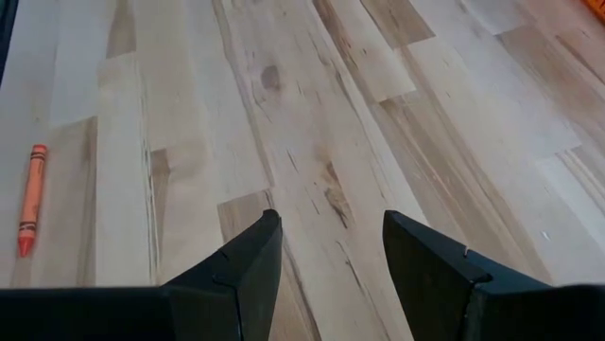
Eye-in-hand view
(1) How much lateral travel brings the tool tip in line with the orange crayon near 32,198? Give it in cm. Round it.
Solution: left 22 cm
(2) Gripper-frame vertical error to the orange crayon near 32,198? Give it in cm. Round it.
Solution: down 4 cm
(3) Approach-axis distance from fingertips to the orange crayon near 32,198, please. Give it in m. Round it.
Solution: around 0.11 m
